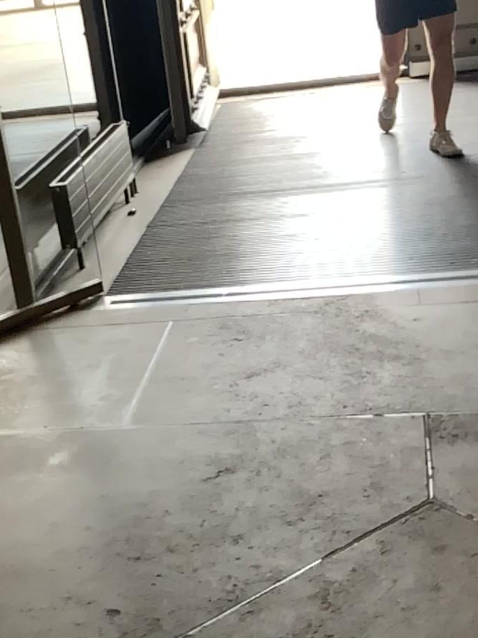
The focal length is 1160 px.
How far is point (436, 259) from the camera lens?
451 centimetres

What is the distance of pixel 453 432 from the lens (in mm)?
3178

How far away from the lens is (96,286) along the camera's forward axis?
464cm

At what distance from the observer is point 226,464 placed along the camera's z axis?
315 cm

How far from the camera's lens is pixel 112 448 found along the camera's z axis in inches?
131

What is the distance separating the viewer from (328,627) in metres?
2.45

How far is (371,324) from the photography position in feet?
13.0

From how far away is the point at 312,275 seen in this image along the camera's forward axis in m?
4.49

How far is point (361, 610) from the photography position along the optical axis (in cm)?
249
